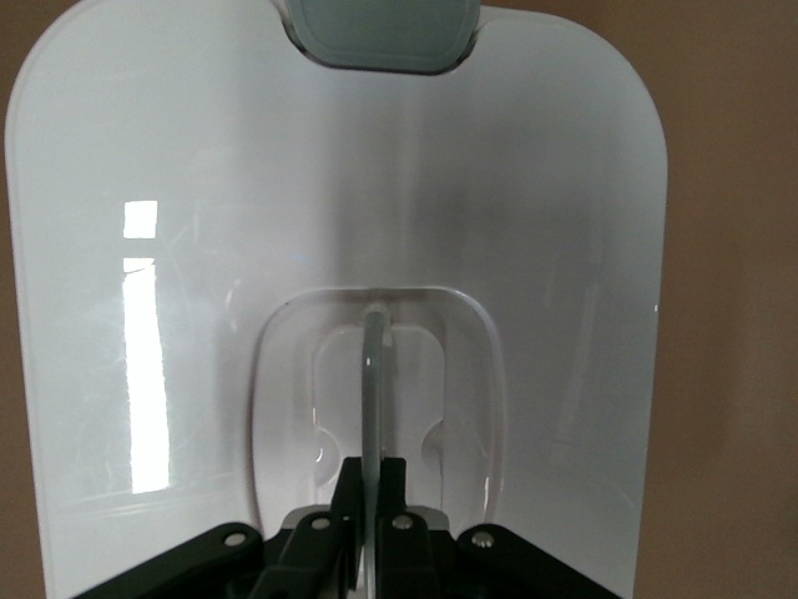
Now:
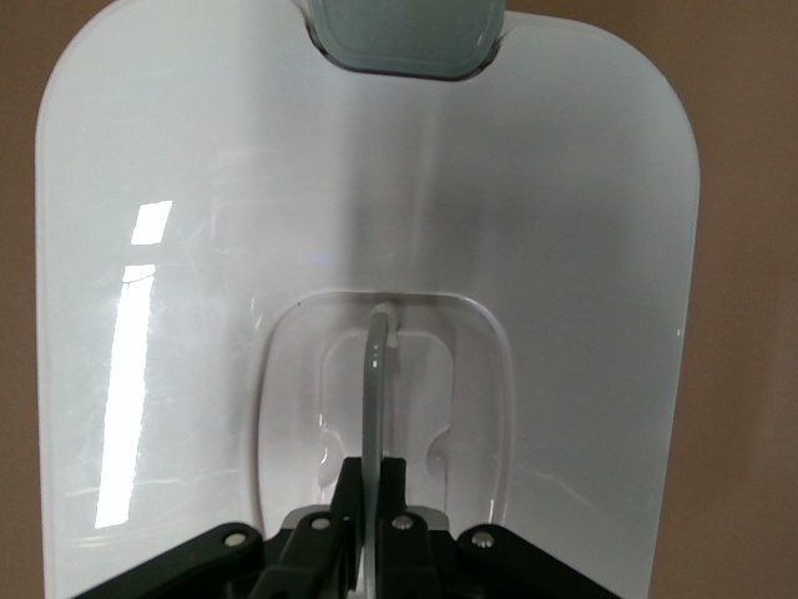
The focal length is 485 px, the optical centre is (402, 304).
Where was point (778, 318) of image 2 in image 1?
[748, 297]
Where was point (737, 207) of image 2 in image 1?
[702, 193]
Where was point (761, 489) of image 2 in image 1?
[742, 462]
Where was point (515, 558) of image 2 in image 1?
on the gripper
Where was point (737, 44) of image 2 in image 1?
[691, 39]
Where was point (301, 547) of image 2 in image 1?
on the gripper
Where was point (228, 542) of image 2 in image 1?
on the gripper
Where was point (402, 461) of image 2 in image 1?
on the gripper
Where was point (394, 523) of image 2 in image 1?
on the gripper
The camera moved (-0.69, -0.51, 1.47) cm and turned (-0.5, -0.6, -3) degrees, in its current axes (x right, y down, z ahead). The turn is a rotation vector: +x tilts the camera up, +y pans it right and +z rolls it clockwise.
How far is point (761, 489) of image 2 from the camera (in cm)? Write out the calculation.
In image 1: (742, 462)
Lens distortion: small
Corrected for the turn = (742, 462) rotated by (0.5, 0.6, 3) degrees = (740, 476)
Parallax in x = 740 - 761 = -21 px
Pixels from centre = 740 - 402 = 338 px
Depth = (focal length * move right - pixels from centre * move ahead) / parallax = (485 * (-0.69) - 338 * 1.47) / (-21) = (-334.65 - 496.86) / (-21) = -831.51 / (-21) = 39.6 cm
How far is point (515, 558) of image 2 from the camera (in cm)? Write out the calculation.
In image 1: it moves with the camera, so can't triangulate
Depth by eye: about 10.2 cm
